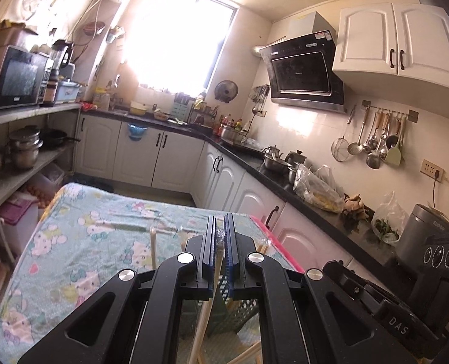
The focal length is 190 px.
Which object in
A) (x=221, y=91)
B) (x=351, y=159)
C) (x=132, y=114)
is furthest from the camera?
(x=221, y=91)

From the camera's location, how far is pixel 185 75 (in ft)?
6.594

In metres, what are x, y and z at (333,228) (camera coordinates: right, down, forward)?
(0.354, 0.151, 0.528)

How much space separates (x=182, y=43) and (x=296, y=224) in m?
2.342

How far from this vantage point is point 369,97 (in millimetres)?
874

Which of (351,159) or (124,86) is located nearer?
(351,159)

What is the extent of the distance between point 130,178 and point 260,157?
1.214 metres

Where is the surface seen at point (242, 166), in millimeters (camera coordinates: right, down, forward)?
(106, -92, 1114)

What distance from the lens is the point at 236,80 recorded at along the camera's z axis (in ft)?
7.098

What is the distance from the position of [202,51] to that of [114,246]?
2.406m

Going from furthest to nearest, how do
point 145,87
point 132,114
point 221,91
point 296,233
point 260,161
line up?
1. point 221,91
2. point 145,87
3. point 132,114
4. point 260,161
5. point 296,233

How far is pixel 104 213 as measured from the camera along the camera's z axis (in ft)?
1.570

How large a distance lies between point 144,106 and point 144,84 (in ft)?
0.921

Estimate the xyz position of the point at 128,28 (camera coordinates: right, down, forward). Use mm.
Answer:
(-1089, -1790, 1419)

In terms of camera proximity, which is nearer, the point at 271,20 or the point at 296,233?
the point at 296,233

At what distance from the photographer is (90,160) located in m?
1.436

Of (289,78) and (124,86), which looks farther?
(124,86)

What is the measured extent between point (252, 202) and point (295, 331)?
96.7 centimetres

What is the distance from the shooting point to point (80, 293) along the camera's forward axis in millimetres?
227

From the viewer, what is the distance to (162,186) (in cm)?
182.7

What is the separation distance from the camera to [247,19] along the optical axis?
6.145 ft

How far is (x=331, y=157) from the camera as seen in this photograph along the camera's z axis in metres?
1.158

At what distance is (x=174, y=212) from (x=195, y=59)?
211.4 cm
